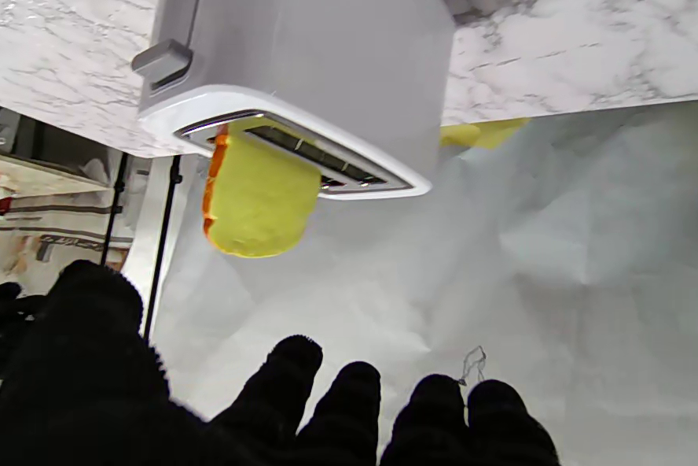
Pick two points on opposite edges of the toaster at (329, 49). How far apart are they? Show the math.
True span ≈ 21.4 cm
Endpoints: (154, 26), (448, 65)
Span in the image = √((448 - 154)² + (65 - 26)²) = 297 px
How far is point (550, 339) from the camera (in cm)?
73.2
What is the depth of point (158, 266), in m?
1.160
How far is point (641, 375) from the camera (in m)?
0.627
